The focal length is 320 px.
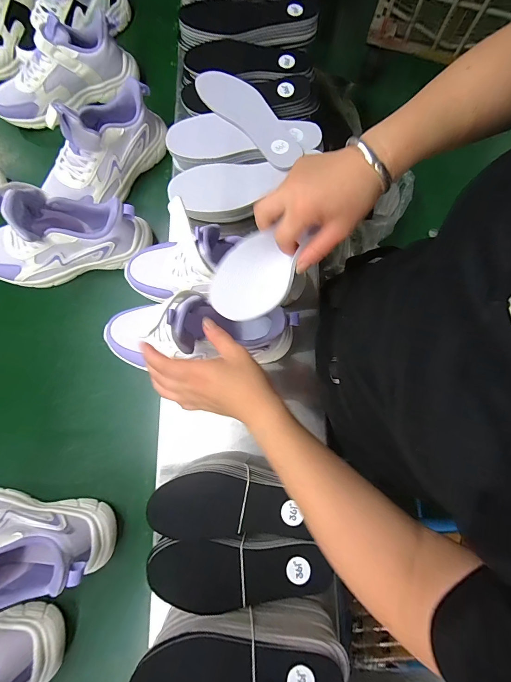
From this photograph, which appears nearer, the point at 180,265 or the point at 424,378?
the point at 424,378

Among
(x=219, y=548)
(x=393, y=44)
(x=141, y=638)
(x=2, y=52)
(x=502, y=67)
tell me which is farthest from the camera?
(x=393, y=44)

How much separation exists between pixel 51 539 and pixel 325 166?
1.637 ft

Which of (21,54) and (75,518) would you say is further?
(21,54)

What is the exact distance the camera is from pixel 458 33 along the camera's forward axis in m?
1.140

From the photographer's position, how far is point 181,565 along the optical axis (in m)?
0.397

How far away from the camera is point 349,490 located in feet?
0.909

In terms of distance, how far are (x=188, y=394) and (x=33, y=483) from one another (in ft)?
1.118

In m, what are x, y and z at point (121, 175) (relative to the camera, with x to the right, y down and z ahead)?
(-0.218, -0.273, 0.506)

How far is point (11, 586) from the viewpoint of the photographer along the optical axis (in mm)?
413

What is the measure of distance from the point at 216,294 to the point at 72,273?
311 millimetres

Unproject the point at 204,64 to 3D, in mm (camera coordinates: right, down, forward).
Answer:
(-97, -529, 563)

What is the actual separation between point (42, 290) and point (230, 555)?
469 millimetres

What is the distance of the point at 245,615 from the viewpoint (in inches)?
15.35

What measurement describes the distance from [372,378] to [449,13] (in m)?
1.649

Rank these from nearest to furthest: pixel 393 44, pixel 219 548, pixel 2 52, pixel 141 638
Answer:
pixel 219 548
pixel 141 638
pixel 2 52
pixel 393 44

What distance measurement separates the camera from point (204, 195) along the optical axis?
1.557 ft

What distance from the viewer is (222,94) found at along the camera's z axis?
1.526 feet

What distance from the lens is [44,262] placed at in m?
0.471

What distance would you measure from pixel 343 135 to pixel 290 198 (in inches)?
35.95

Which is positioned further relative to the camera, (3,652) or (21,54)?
(21,54)

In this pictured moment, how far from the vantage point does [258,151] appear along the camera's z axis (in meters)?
0.464

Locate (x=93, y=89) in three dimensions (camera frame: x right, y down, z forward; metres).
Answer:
(-0.283, -0.443, 0.530)
